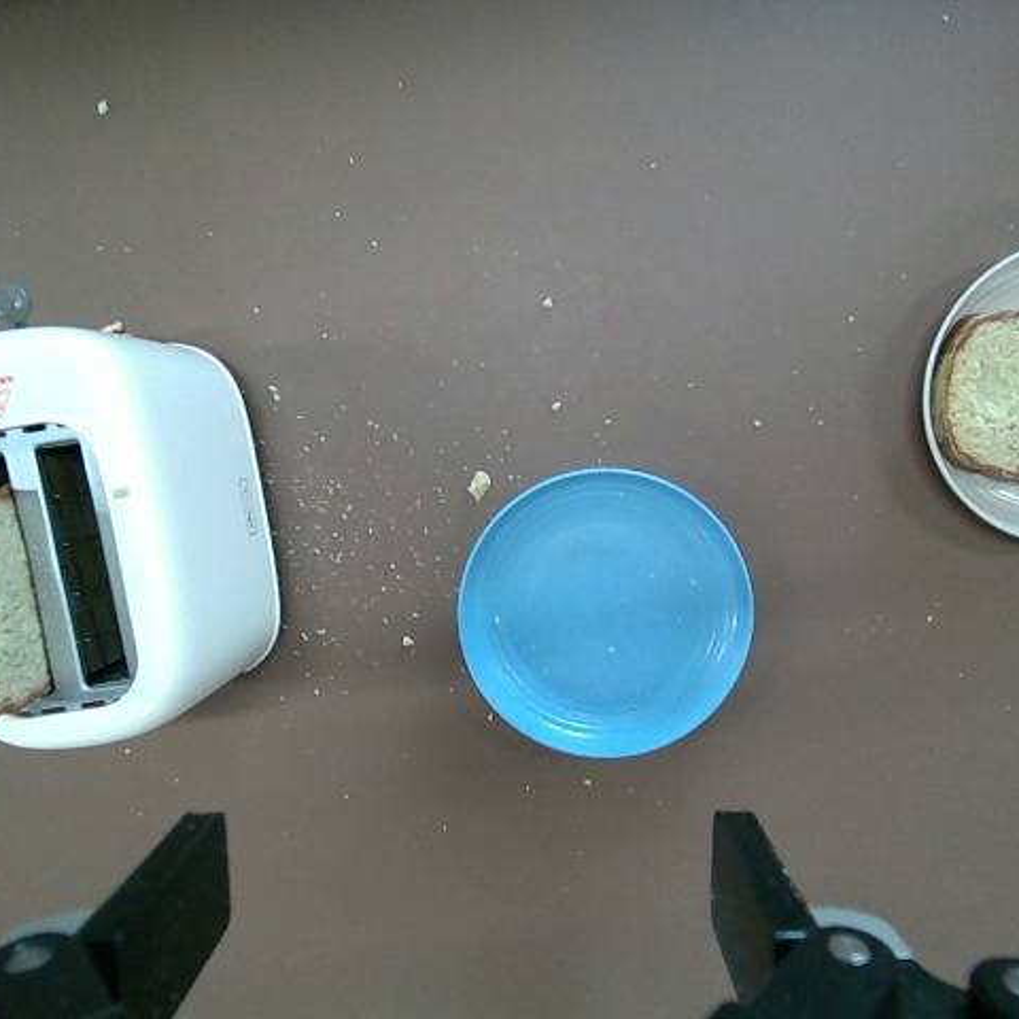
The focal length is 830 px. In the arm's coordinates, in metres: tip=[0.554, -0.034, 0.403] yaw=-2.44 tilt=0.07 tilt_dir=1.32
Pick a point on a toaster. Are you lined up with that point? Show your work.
Toaster: pixel (158, 489)
Where the gripper would land: (543, 533)
Gap right in the picture ~ -0.196 m
Gap up in the picture ~ 0.047 m
Picture right, in the arm's axes = (cos(yaw), sin(yaw)) = (cos(-2.44), sin(-2.44)) = (-0.764, -0.645)
Picture up, in the arm's axes = (-sin(yaw), cos(yaw)) = (0.645, -0.764)
Move = gap right * picture right + gap up * picture up = -0.196 * (-0.764, -0.645) + 0.047 * (0.645, -0.764) = (0.180, 0.091) m
Target = tip + move = (0.554, -0.034) + (0.180, 0.091) = (0.734, 0.057) m
Distance to move = sqrt(0.180**2 + 0.091**2) = 0.202 m
Lined up (within 0.02 m)? 0.202 >= 0.02, so no
